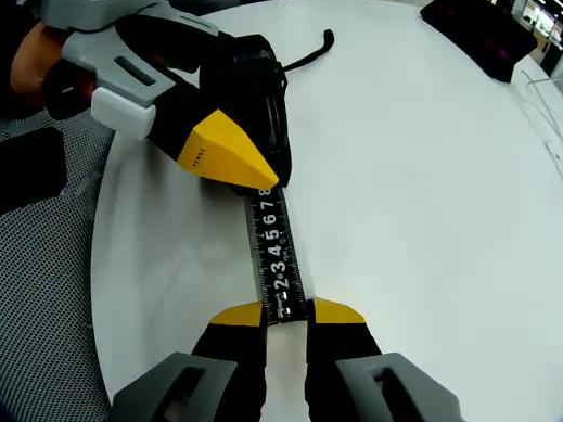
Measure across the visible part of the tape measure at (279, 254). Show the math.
Actual size ≈ 2.3 cm
Edge pixels: (252, 260), (294, 251)
Apparent size = √((294 - 252)² + (260 - 251)²) = 43 px
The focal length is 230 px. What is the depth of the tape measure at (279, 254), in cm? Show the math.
Depth = focal length · actual size / apparent size = 230 · 2.3 / 43 = 12.3 cm
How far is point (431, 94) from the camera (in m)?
0.20
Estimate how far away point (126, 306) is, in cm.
13.0
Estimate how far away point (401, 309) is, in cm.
12.0
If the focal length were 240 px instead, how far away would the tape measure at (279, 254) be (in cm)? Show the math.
Depth = focal length · actual size / apparent size = 240 · 2.3 / 43 = 12.8 cm
